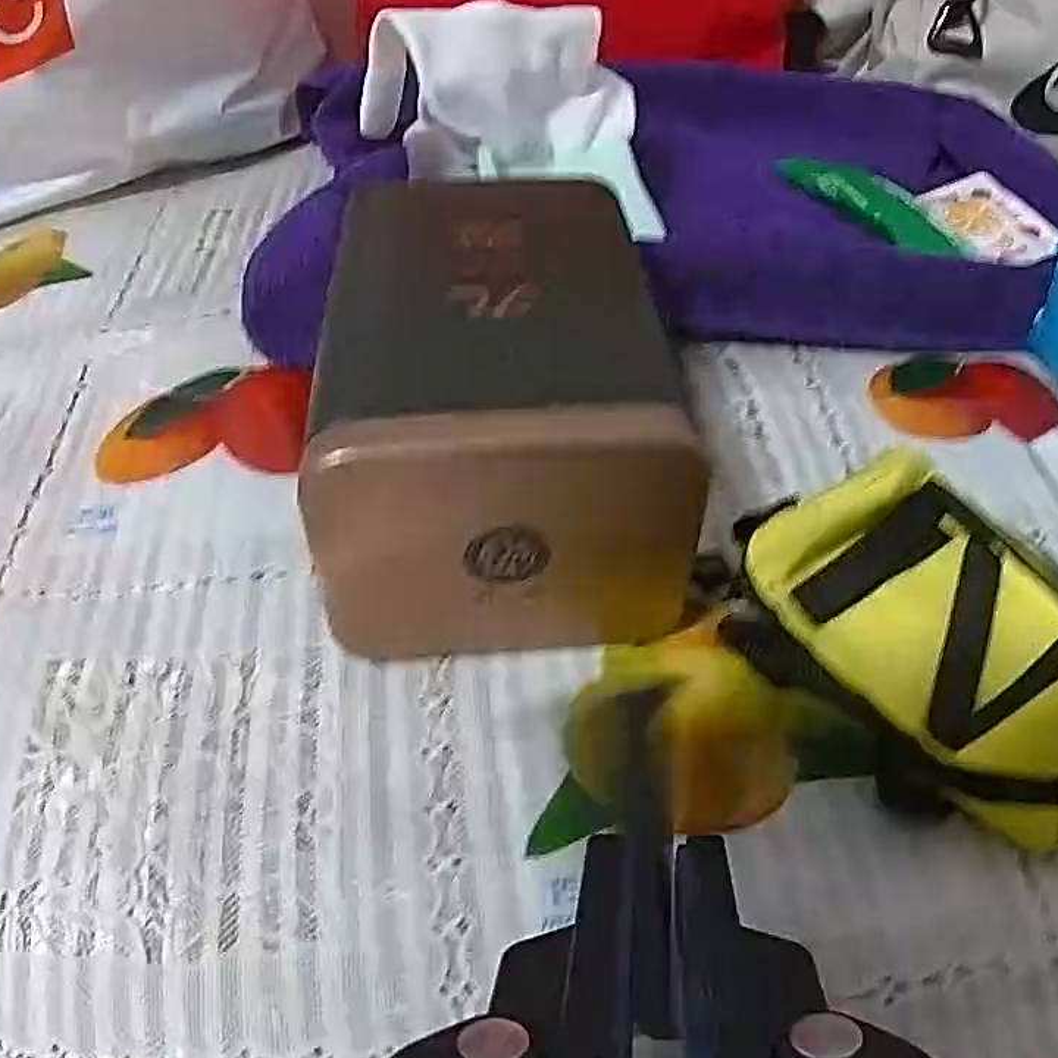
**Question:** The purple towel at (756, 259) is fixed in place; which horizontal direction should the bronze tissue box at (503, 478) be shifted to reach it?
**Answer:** Right.

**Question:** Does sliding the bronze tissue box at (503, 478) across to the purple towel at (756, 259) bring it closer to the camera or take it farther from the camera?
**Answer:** Farther.

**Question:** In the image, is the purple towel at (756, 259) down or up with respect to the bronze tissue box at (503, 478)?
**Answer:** Up.

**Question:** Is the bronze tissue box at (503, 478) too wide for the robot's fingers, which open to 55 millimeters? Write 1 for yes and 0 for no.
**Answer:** 1

